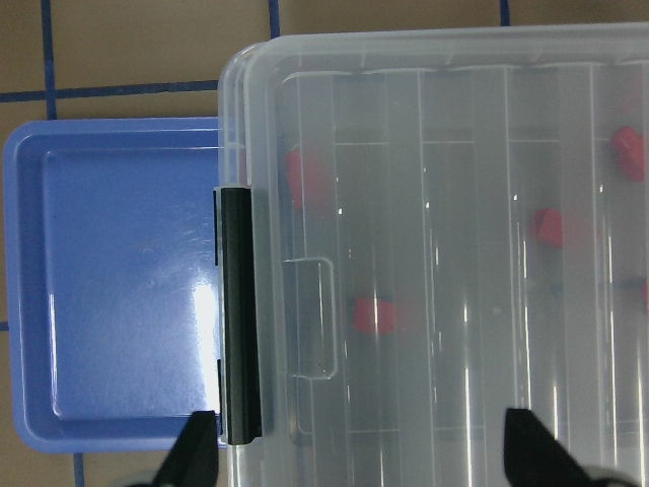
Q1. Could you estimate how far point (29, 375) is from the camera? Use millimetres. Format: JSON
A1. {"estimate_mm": 470}

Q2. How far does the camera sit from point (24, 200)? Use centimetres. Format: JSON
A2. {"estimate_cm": 47}

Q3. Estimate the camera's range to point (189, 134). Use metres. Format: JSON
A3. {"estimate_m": 0.47}

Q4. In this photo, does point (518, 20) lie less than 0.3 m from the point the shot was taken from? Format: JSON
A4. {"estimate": false}

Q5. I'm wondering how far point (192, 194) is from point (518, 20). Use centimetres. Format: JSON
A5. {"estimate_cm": 39}

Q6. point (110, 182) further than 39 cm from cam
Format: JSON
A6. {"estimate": true}

